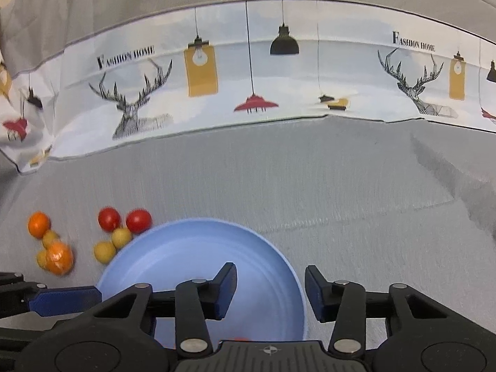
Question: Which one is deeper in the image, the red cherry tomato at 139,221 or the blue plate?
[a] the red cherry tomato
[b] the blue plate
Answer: a

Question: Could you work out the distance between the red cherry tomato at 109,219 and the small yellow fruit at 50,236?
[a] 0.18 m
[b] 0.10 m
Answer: b

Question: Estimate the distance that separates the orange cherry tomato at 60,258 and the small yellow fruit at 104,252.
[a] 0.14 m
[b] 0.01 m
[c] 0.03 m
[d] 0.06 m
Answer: d

